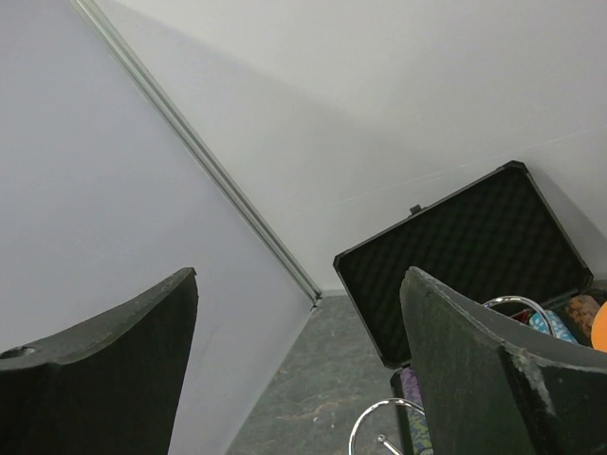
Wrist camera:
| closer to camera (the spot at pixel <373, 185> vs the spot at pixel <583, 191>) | The spot at pixel <583, 191> |
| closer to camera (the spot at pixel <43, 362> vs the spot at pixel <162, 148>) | The spot at pixel <43, 362> |
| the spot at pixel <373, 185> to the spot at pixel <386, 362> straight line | 329 millimetres |
